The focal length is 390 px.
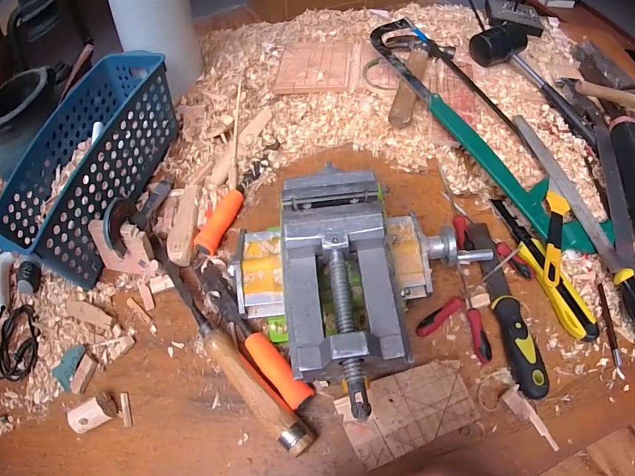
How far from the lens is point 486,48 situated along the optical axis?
0.49 m

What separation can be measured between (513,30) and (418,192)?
1.070 ft

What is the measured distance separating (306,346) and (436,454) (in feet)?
0.54

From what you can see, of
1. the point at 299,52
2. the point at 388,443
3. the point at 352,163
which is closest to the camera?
the point at 388,443

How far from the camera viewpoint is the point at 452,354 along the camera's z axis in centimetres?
34.5

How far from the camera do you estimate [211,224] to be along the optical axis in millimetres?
418

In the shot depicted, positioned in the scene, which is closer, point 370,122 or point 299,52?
point 370,122

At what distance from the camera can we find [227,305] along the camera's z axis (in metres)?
0.38

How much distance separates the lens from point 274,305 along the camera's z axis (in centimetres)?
34.9

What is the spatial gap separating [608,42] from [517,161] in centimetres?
58.1

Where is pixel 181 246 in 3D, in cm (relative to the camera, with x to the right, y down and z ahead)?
(-15.2, 0.9, 40.8)

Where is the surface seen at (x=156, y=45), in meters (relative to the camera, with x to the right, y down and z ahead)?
(-0.267, -0.277, 0.504)

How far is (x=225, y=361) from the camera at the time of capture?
333mm

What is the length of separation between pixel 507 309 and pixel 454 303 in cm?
5.4

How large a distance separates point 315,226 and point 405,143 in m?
0.24

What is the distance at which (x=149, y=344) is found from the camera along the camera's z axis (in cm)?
38.0

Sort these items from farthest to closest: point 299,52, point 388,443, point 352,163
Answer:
point 299,52
point 352,163
point 388,443

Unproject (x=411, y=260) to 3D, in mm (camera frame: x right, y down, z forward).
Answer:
(86, 21, 348)

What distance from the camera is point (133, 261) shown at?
1.320 ft

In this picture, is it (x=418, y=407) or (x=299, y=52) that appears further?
(x=299, y=52)

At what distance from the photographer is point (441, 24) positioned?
2.003 ft

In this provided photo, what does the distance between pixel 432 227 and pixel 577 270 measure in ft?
0.58

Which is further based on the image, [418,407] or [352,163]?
[352,163]
